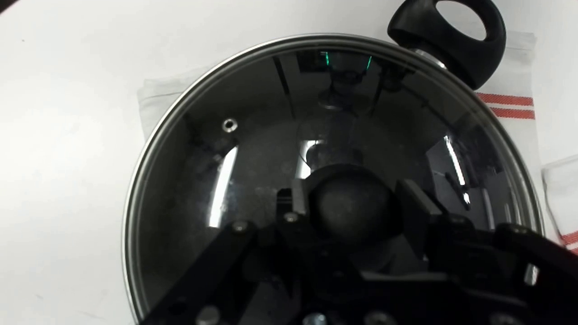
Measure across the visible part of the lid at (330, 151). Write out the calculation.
Real size ≈ 23.4 cm
Opposite edges: (129, 196), (492, 115)
Size in pixels = √((492 - 129)² + (196 - 115)²) = 372 px
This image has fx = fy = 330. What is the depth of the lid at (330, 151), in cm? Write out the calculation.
Distance from the camera = focal length · real size / size in pixels = 330 · 23.4 / 372 = 20.8 cm
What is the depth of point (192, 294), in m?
0.087
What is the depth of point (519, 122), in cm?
35.3
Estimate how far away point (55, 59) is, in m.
0.321
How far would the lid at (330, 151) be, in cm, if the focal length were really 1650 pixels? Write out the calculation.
Distance from the camera = focal length · real size / size in pixels = 1650 · 23.4 / 372 = 103.8 cm
